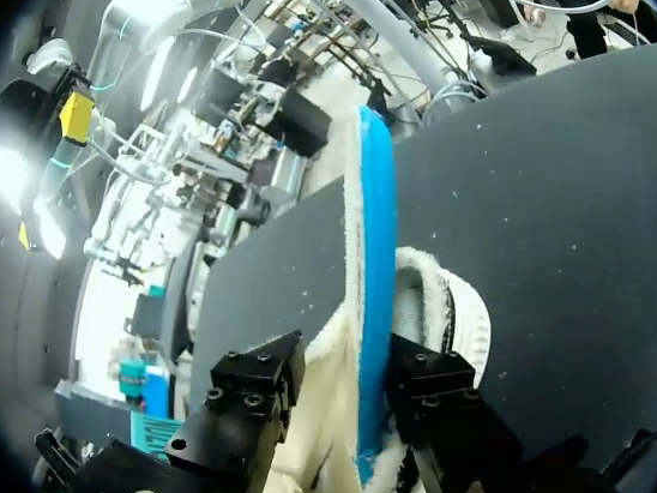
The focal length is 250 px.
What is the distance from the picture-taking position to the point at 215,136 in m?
2.163

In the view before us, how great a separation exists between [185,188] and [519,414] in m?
4.098

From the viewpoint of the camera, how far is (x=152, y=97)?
3486 millimetres

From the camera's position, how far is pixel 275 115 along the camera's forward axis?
1.860m

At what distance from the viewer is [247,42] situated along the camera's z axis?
3589 mm

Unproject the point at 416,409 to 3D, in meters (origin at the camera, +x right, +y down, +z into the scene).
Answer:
(0.026, 0.050, 0.062)

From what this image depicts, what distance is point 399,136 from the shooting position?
0.902 meters

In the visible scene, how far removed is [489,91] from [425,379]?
97.3 centimetres

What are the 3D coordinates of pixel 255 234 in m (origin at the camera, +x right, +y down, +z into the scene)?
(-0.130, -0.021, 0.442)

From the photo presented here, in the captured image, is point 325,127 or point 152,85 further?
point 152,85

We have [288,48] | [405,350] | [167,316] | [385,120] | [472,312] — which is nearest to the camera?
[405,350]

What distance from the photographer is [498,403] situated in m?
0.093

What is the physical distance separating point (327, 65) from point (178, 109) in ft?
11.744

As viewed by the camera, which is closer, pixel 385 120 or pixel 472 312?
pixel 472 312

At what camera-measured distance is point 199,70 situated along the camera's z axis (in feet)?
13.192

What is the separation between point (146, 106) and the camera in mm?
3451

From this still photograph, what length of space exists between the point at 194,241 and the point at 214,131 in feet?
5.174

